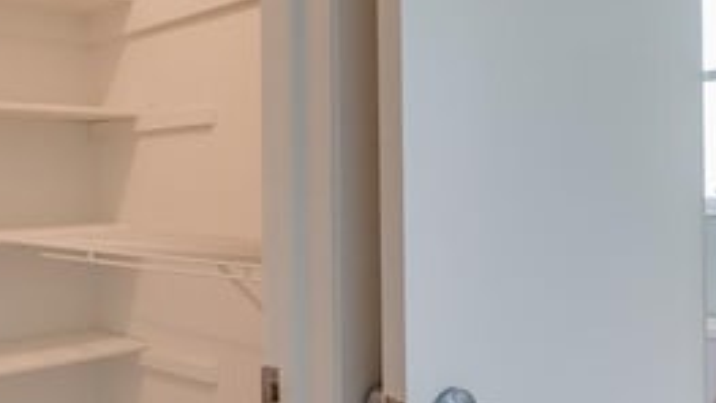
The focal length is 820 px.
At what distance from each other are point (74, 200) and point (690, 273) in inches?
77.8

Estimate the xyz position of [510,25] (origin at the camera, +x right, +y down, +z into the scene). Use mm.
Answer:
(167, -191, 892)

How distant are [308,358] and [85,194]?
1.96 m

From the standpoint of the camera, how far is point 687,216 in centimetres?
122

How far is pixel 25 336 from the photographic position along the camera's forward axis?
2.52m

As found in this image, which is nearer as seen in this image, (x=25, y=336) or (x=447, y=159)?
(x=447, y=159)

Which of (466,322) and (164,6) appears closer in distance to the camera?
(466,322)

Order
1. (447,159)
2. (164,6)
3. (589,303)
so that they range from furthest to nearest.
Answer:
(164,6)
(589,303)
(447,159)

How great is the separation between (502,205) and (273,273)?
0.84 feet

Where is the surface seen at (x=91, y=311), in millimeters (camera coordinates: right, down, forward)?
(-843, 351, 2654)

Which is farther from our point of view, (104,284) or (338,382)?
(104,284)

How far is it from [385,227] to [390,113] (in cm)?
11

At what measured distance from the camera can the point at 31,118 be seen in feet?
8.17

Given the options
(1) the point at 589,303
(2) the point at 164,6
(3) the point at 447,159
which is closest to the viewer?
(3) the point at 447,159

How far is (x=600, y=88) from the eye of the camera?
103 centimetres

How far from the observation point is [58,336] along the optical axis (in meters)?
2.55

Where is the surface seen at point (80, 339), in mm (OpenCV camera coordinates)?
(-828, 412, 2502)

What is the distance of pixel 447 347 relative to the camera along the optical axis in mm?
803

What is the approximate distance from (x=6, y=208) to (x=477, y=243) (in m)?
2.02

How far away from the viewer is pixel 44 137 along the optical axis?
101 inches

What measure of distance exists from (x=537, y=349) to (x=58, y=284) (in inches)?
80.0

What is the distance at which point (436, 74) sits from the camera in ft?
2.63

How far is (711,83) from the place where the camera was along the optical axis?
112 inches
